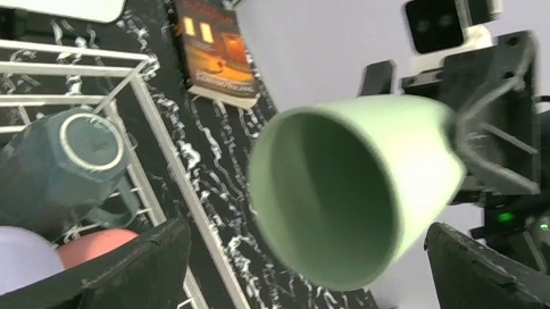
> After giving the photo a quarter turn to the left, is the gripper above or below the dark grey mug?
above
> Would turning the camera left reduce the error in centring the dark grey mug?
yes
